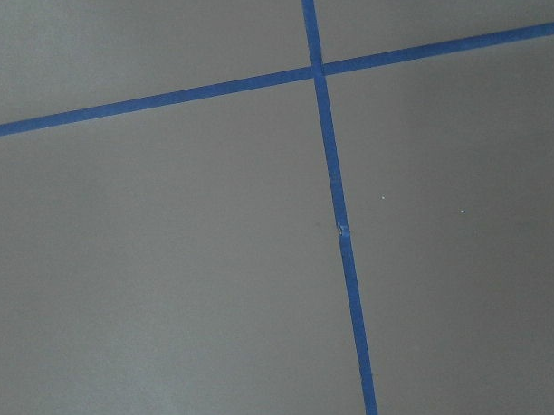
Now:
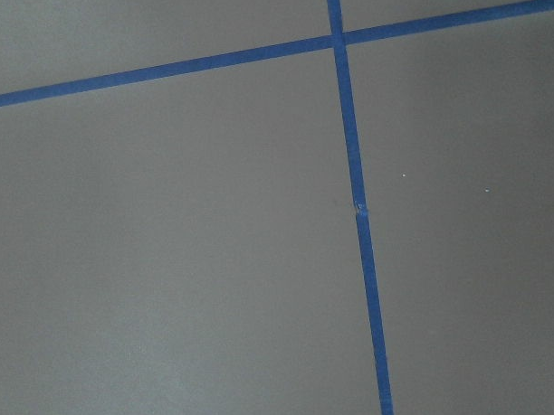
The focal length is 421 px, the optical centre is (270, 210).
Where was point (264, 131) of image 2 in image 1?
[250, 157]
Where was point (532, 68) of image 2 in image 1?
[500, 95]
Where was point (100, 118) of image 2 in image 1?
[92, 147]
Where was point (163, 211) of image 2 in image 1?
[154, 234]
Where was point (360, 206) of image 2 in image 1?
[343, 228]
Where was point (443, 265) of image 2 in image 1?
[422, 282]
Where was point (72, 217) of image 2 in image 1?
[66, 242]
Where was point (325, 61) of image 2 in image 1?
[306, 90]
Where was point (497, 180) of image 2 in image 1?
[471, 200]
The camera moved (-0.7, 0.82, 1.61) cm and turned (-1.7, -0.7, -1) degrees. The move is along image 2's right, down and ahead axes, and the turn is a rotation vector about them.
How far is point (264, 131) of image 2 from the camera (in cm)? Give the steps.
In image 1: (250, 157)
Lens distortion: small
Without the rotation = (250, 157) rotated by (1.7, 0.7, 1) degrees = (256, 144)
Disparity in y = 144 − 131 = 13 px
Pixels from centre = 144 − 210 = -66 px
Depth = (focal length × move down − pixels from centre × move ahead) ÷ disparity = (421 × 0.82 − (-66) × 1.61) ÷ 13 = (345.22 − (-106.26)) ÷ 13 = 451.48 ÷ 13 = 34.7 cm
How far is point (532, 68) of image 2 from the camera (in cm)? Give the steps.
In image 1: (500, 95)
Lens distortion: small
Without the rotation = (500, 95) rotated by (1.7, 0.7, 1) degrees = (511, 85)
Disparity in x = 511 − 532 = -21 px
Pixels from centre = 511 − 270 = 241 px
Depth = (focal length × move right − pixels from centre × move ahead) ÷ disparity = (421 × (-0.7) − 241 × 1.61) ÷ (-21) = (-294.7 − 388.01) ÷ (-21) = -682.71 ÷ (-21) = 32.5 cm
